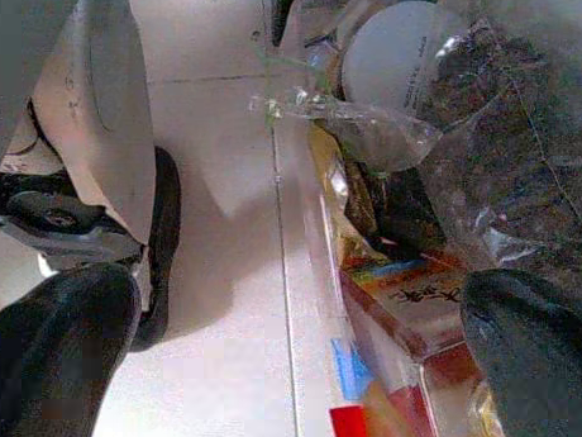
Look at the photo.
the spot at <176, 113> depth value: 56.9 cm.
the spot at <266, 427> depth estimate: 55.7 cm.
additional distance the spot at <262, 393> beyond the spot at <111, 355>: 47.0 cm.
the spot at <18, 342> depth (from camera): 6.6 cm.
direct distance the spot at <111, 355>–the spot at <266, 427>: 51.0 cm.
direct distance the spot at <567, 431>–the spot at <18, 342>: 7.8 cm.
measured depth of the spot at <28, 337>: 6.7 cm.
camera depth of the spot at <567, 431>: 7.5 cm.
